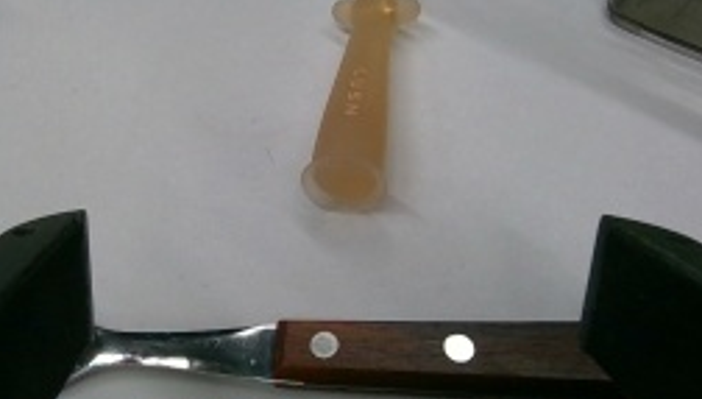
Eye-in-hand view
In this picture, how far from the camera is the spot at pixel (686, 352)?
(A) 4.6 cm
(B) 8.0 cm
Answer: B
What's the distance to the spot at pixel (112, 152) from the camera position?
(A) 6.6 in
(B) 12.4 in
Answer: A
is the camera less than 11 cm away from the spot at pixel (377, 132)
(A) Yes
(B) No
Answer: B
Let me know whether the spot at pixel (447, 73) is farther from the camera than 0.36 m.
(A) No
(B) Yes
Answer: A
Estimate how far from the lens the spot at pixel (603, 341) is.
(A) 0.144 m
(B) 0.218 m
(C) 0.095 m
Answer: C
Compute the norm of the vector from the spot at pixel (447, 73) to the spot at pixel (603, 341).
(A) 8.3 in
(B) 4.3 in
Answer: B
